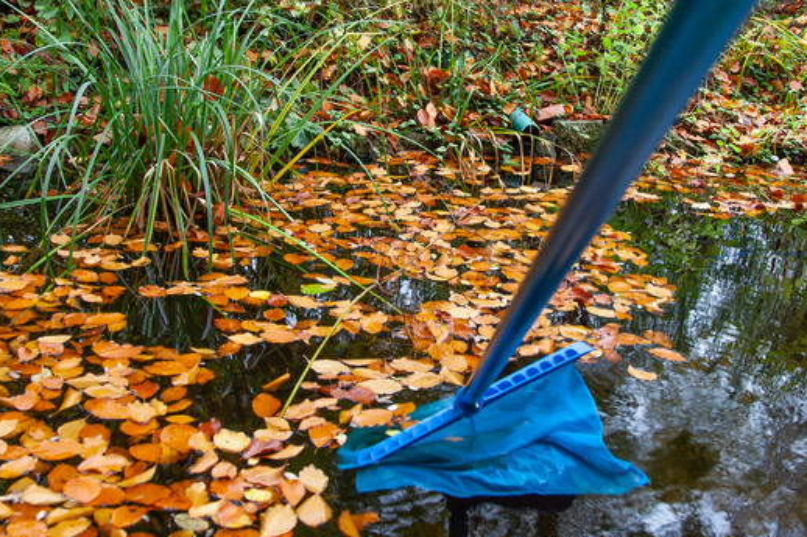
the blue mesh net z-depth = 108.3 centimeters
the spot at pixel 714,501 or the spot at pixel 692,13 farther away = The spot at pixel 714,501
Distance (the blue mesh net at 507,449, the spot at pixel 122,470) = 49.1 centimeters
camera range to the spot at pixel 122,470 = 101.4 centimeters
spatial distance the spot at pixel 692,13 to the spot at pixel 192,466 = 80.0 centimeters
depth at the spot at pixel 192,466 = 103.2 centimeters
